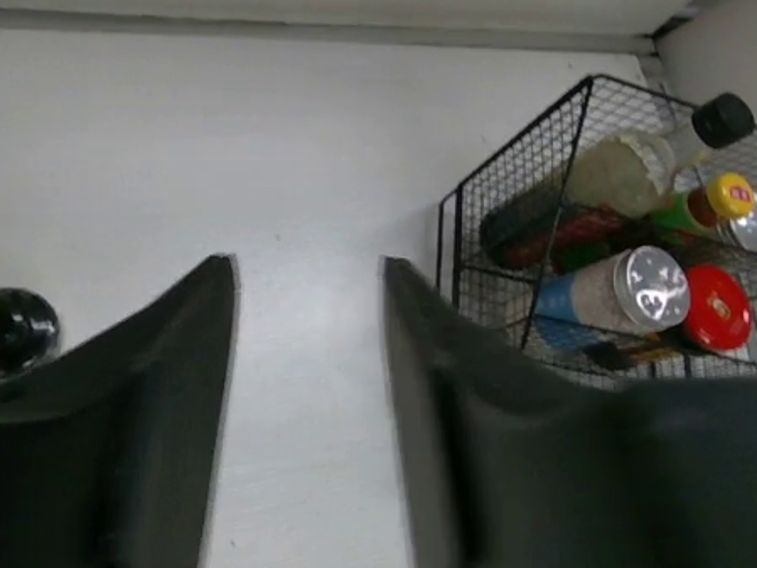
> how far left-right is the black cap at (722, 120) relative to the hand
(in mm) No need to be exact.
240 millimeters to the right
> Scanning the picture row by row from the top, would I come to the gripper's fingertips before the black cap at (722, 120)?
no
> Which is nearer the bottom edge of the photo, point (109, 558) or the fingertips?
point (109, 558)
